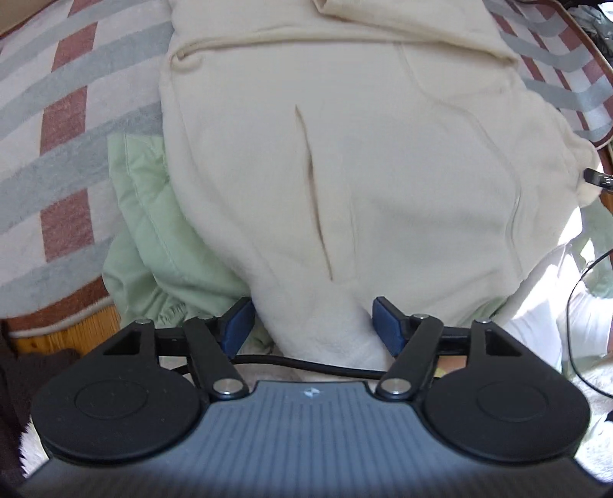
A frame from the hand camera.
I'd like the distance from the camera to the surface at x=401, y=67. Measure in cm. 27.4 cm
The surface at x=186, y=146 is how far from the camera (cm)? 20.1 cm
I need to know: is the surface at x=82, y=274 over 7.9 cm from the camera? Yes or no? Yes
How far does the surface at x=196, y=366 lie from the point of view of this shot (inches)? 2.8 in
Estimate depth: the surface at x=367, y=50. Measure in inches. 10.6 in
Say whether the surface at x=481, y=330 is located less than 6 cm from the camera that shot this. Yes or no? No
